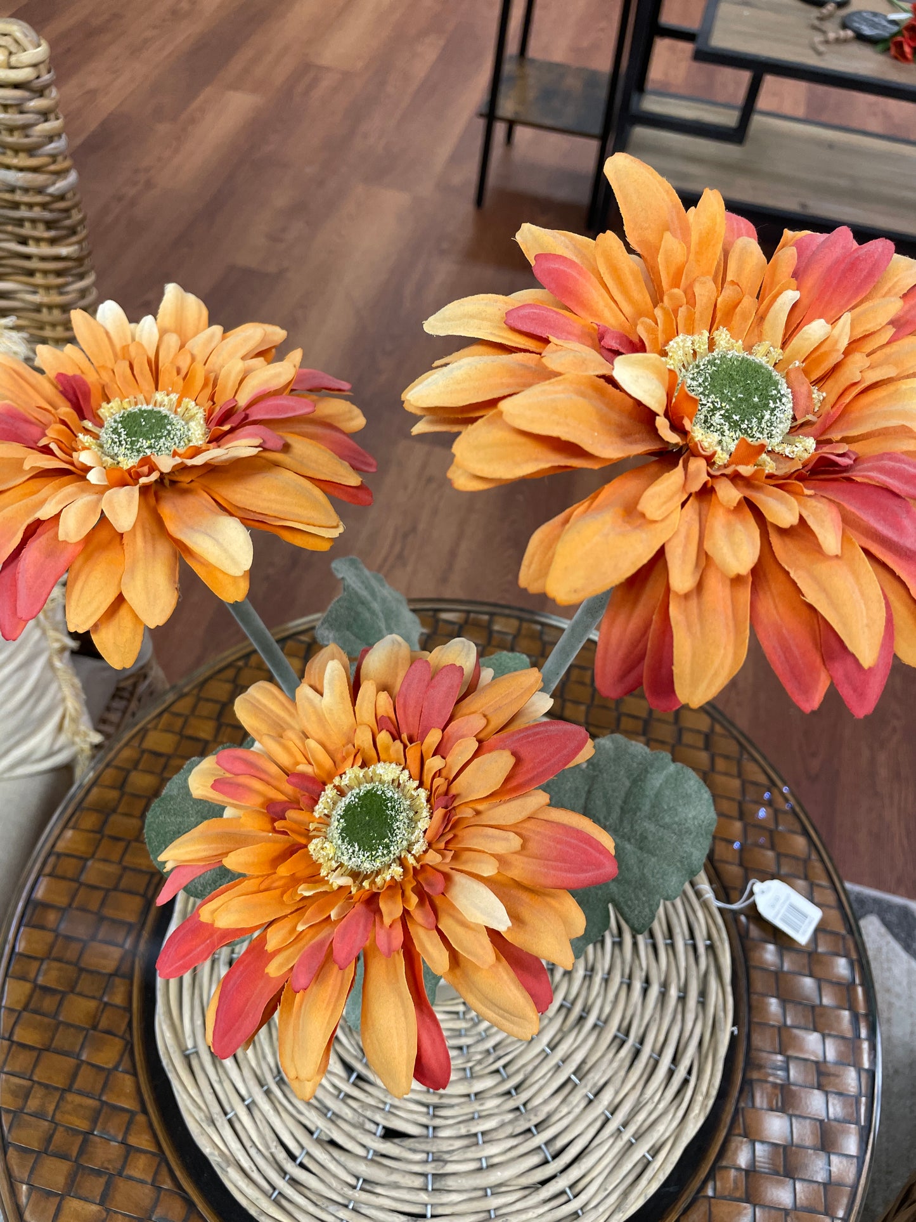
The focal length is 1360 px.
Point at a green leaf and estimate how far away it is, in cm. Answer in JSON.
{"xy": [639, 827], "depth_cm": 49.5}
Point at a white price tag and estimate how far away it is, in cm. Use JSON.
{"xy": [786, 909], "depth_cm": 60.3}
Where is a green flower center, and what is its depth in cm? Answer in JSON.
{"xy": [146, 429], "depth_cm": 40.3}
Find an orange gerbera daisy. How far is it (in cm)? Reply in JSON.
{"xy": [388, 857], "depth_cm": 39.5}
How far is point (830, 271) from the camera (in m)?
0.373
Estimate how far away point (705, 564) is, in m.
0.342
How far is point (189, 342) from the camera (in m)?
0.426
